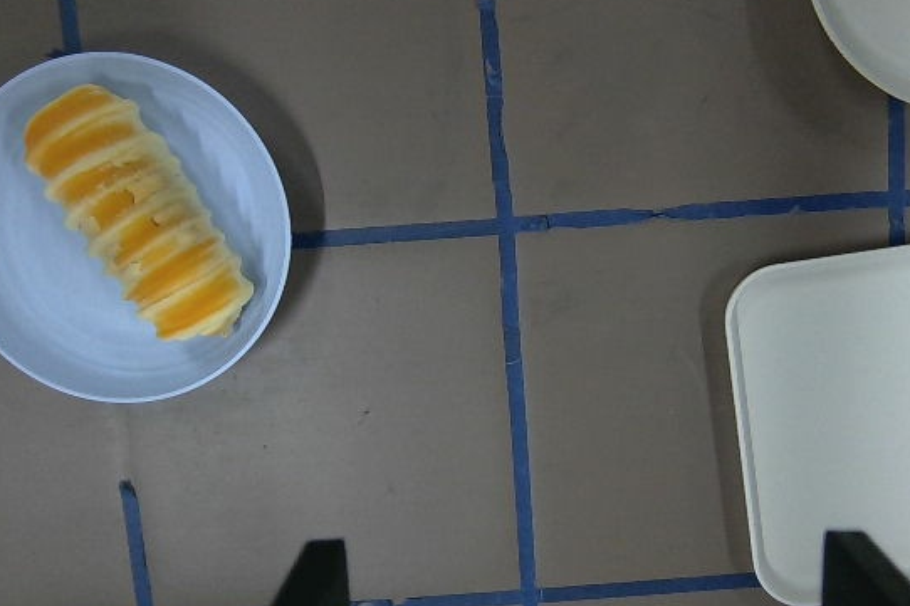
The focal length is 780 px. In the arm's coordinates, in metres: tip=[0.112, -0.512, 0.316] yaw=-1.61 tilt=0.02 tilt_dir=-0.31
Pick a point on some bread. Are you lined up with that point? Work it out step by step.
Bread: at (125, 193)
Going straight down, the gripper lands at: (540, 328)
Gap right in the picture ≈ -0.226 m
Gap up in the picture ≈ 0.086 m
Picture right, in the arm's axes = (cos(yaw), sin(yaw)) = (cos(-1.61), sin(-1.61)) = (-0.039, -0.999)
Picture up, in the arm's axes = (-sin(yaw), cos(yaw)) = (0.999, -0.039)
Move = gap right × picture right + gap up × picture up = -0.226 × (-0.039, -0.999) + 0.086 × (0.999, -0.039) = (0.095, 0.222) m
New position = tip + move = (0.112, -0.512) + (0.095, 0.222) = (0.207, -0.290) m
Distance to move = √(0.095² + 0.222²) = 0.241 m
Lined up (within 0.02 m)? 0.241 ≥ 0.02, so no
